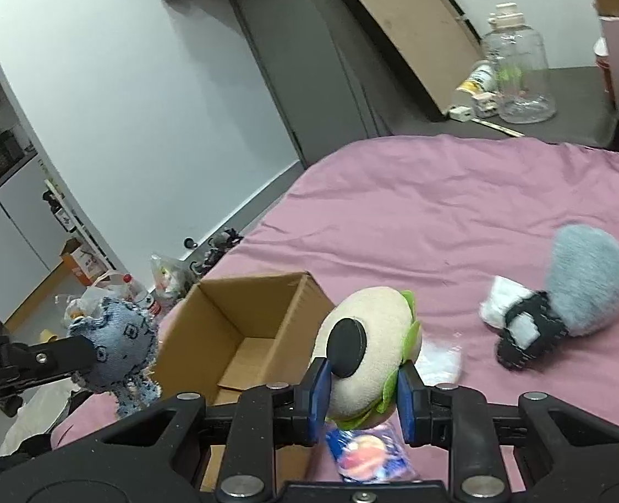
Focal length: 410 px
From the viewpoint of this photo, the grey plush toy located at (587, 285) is 249 mm away.
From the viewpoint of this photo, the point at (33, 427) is 1199 mm away.
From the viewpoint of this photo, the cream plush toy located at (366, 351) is 128 mm away.
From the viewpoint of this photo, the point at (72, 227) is 1499 mm away.
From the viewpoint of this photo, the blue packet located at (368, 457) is 266 mm away.
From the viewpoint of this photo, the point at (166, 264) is 1362 mm away.
